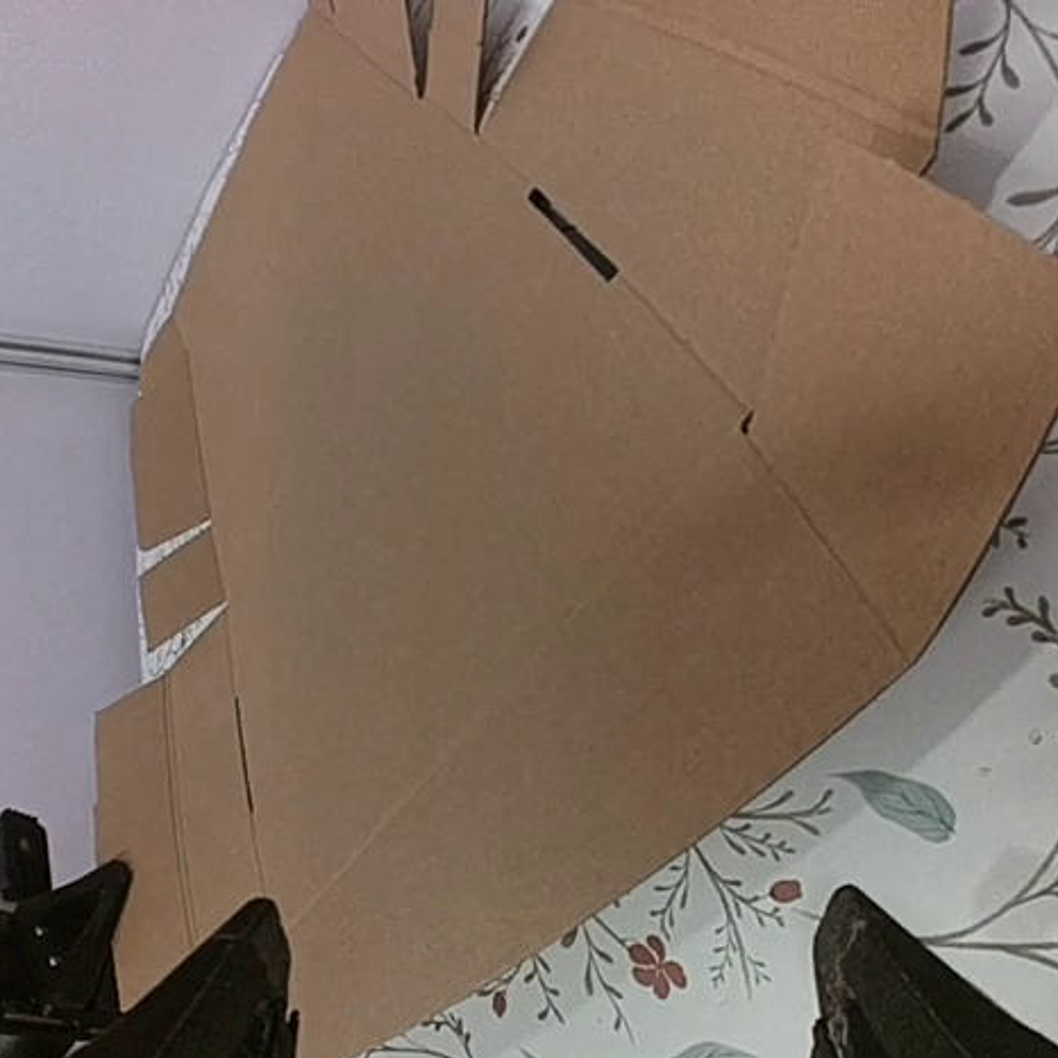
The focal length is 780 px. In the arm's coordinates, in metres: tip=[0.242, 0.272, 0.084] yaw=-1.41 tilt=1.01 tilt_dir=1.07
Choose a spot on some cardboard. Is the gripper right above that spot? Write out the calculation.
Cardboard: at (600, 425)
Where the gripper would land: (846, 824)
Offset right in the picture ≈ -0.065 m
Offset up in the picture ≈ 0.094 m
Picture right, in the arm's axes = (cos(yaw), sin(yaw)) = (cos(-1.41), sin(-1.41)) = (0.160, -0.987)
Picture up, in the arm's axes = (-sin(yaw), cos(yaw)) = (0.987, 0.160)
Move = offset right × picture right + offset up × picture up = -0.065 × (0.160, -0.987) + 0.094 × (0.987, 0.160) = (0.082, 0.079) m
Target = tip + move = (0.242, 0.272) + (0.082, 0.079) = (0.324, 0.351) m
Length of the move = √(0.082² + 0.079²) = 0.114 m
Lined up (within 0.02 m)? 0.114 ≥ 0.02, so no
